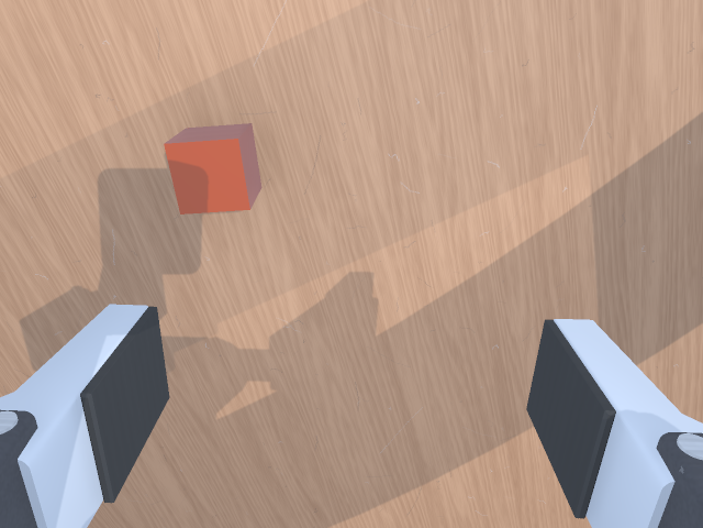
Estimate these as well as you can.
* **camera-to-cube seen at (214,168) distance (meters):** 0.188
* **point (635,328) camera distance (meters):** 0.249
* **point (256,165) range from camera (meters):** 0.211
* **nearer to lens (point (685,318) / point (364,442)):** point (685,318)
